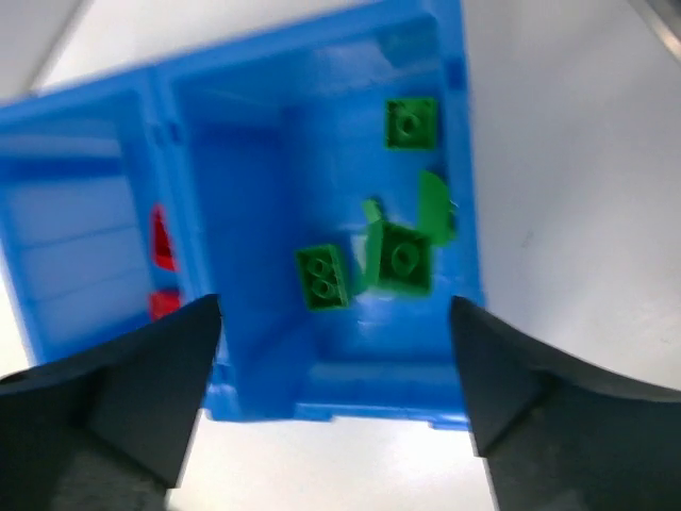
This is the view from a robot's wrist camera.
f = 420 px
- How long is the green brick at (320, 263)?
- Approx. 4.9 cm.
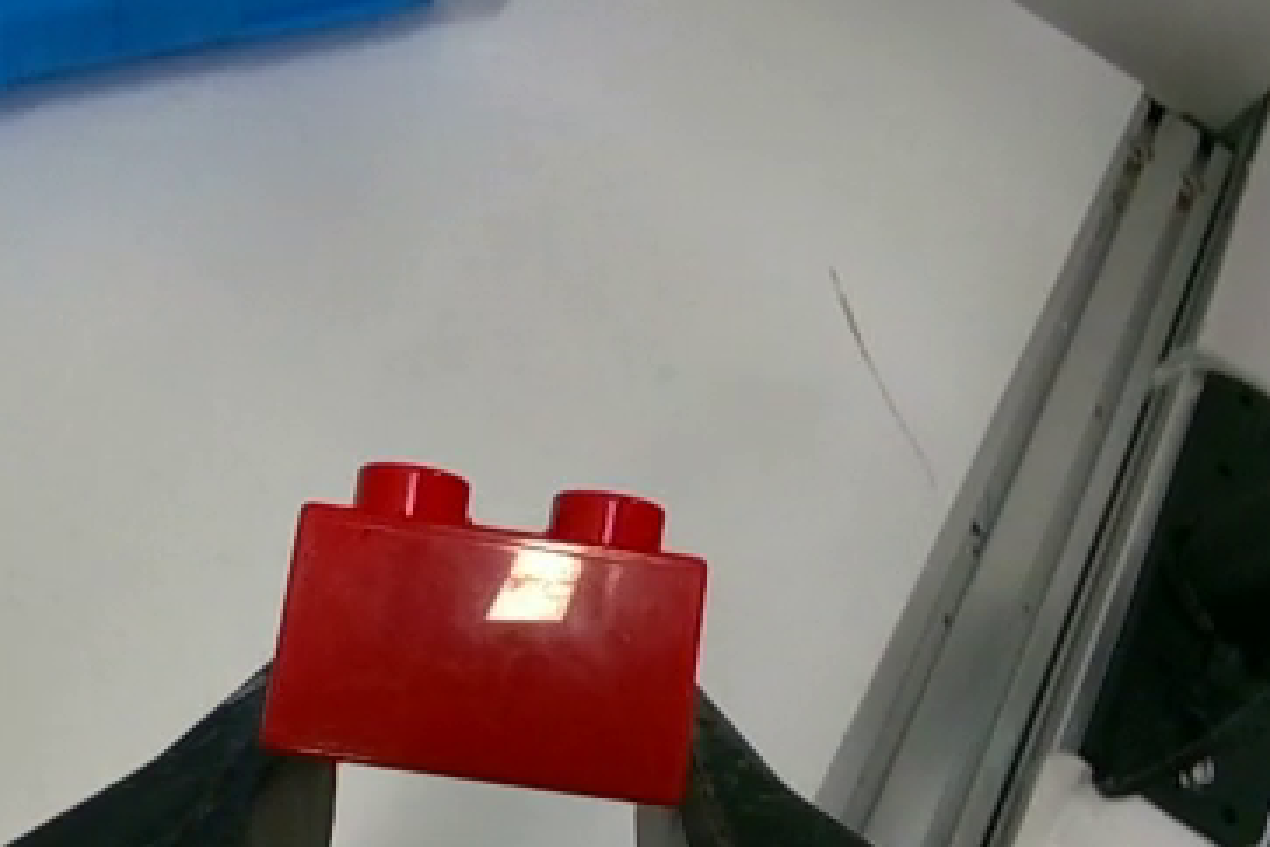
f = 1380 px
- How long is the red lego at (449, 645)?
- Approx. 3.2 cm.
